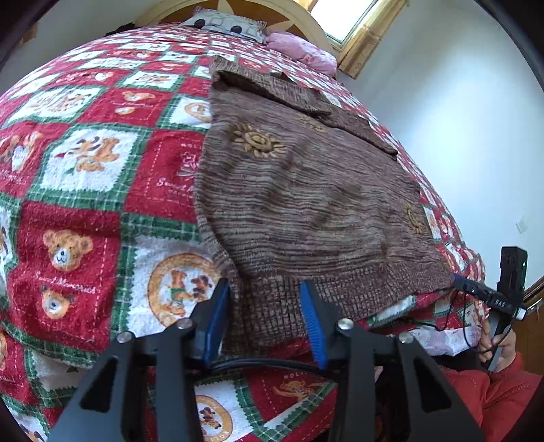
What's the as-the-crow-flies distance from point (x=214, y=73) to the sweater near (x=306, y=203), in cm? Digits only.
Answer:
23.6
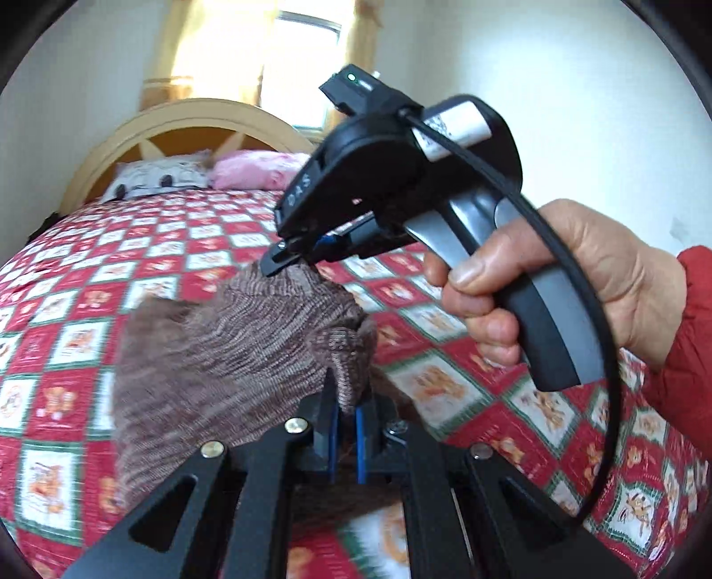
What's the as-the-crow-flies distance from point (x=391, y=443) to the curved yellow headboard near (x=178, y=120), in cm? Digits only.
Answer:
176.7
